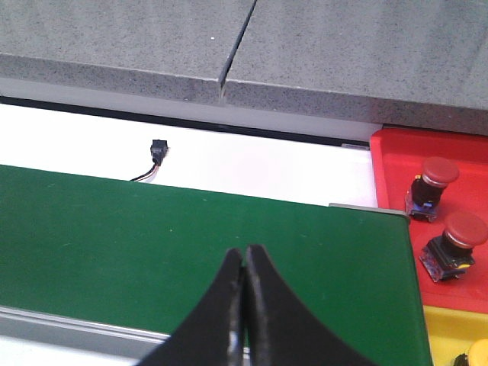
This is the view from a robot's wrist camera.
Estimate how much forward motion is left before the fingertips draw level with the yellow tray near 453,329.
18.3 cm
teleop check: sideways distance from claw to the yellow tray?
right by 19.3 cm
left/right distance from the fingertips to the red button near 465,226
right by 20.4 cm
What planar nudge makes the fingers point straight at the yellow button near 480,346?
right by 21.1 cm / down by 19.4 cm
